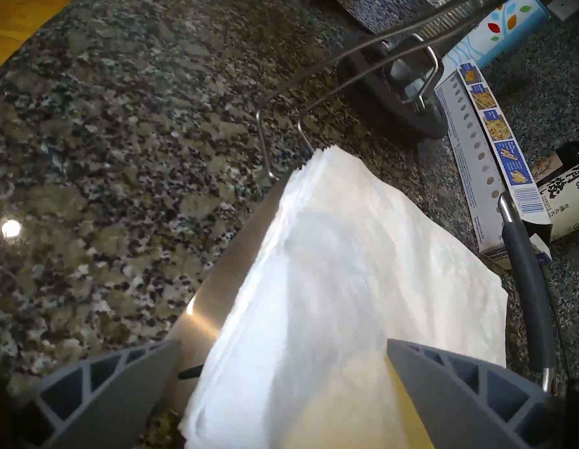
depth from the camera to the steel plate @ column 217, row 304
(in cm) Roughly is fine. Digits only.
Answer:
14
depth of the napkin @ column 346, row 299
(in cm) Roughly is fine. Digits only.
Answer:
13
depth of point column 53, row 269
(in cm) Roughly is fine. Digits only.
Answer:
12
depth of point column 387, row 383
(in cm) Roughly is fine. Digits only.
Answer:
11
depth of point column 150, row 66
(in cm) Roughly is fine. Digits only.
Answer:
21
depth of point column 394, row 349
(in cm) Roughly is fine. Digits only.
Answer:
11
